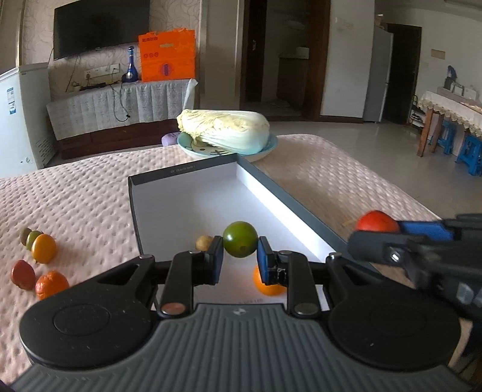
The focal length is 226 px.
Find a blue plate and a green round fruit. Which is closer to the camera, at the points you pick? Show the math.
Blue plate: pixel (256, 155), depth ≈ 40.6 cm
Green round fruit: pixel (240, 242), depth ≈ 14.6 cm
Compare the depths: 14.6 < 40.6
Closer to the camera: green round fruit
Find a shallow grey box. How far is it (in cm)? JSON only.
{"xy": [193, 172], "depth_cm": 33.0}
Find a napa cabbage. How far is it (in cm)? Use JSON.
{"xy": [223, 130], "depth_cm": 41.3}
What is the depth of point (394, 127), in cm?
301.7
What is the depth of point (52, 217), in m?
0.257
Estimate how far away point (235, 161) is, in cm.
36.0
